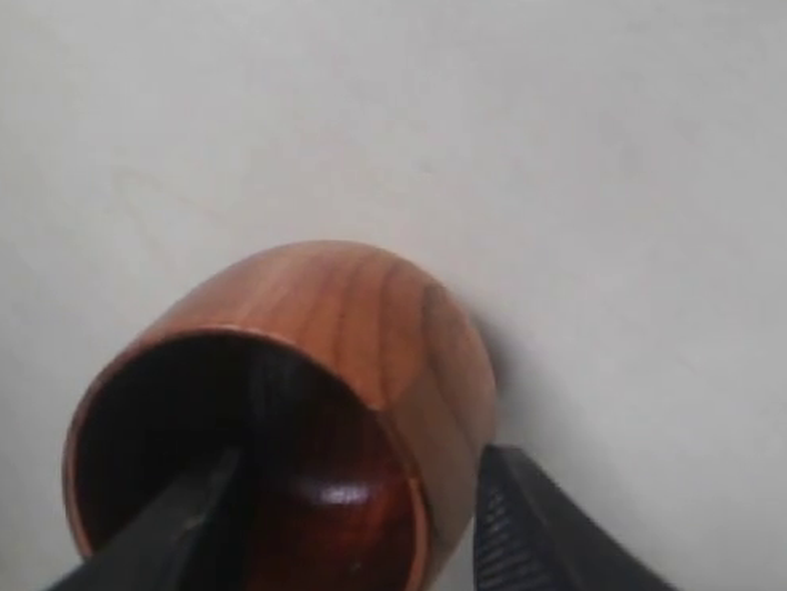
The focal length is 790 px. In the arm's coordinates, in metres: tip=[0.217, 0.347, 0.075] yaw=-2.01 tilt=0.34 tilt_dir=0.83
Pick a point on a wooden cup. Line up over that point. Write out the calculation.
Wooden cup: at (346, 341)
Going straight down, the gripper lands at: (465, 341)
Offset right in the image ≈ -0.006 m
Offset up in the image ≈ 0.023 m
Image right, in the arm's axes = (cos(yaw), sin(yaw)) = (cos(-2.01), sin(-2.01)) = (-0.425, -0.905)
Image up, in the arm's axes = (-sin(yaw), cos(yaw)) = (0.905, -0.425)
Move = offset right × image right + offset up × image up = -0.006 × (-0.425, -0.905) + 0.023 × (0.905, -0.425) = (0.023, -0.004) m
Target = tip + move = (0.217, 0.347) + (0.023, -0.004) = (0.240, 0.343) m
Length of the move = √(0.023² + (-0.004)²) = 0.023 m
Lined up already (within 0.02 m)? 0.023 ≥ 0.02, so no
